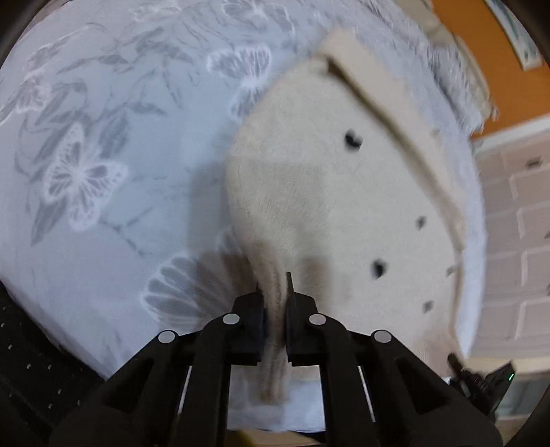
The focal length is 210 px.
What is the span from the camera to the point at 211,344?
0.062 m

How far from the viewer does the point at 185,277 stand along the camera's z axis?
0.098 metres

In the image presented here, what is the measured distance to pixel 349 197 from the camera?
0.169m

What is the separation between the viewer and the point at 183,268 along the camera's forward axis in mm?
99

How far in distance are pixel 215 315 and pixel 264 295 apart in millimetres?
30

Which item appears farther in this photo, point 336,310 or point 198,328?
point 336,310

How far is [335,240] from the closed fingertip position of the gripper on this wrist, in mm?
58

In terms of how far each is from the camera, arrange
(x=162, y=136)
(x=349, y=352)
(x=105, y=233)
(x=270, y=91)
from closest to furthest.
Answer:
1. (x=349, y=352)
2. (x=105, y=233)
3. (x=162, y=136)
4. (x=270, y=91)

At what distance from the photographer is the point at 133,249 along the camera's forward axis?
0.288ft

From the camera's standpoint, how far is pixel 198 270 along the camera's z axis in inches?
4.03

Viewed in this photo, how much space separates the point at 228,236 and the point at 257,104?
98 millimetres

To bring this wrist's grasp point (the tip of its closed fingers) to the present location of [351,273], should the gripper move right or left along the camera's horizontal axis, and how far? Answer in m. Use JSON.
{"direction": "right", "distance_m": 0.063}

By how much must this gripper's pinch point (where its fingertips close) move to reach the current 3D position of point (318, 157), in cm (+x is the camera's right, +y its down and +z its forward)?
(3.4, -8.8, 2.9)

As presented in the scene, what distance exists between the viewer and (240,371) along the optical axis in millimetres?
104

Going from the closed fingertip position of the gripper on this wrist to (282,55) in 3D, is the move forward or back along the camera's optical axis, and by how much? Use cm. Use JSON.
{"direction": "forward", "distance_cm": 2.8}

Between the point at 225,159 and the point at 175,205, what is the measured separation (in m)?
0.041

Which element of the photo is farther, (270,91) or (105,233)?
(270,91)

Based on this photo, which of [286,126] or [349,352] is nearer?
[349,352]

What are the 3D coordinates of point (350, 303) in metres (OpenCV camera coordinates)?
(0.062, 0.064, 0.157)

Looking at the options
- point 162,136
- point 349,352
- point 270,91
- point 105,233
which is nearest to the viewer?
point 349,352

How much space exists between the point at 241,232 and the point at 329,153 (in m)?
0.102

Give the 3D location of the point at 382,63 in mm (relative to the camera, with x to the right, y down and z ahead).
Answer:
(230, -344, 310)

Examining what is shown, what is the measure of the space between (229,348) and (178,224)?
2.60 inches

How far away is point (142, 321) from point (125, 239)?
0.042 metres

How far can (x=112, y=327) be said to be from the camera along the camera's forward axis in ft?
0.245

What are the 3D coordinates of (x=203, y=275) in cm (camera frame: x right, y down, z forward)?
(-3.7, 2.6, 10.3)

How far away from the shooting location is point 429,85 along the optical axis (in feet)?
2.125
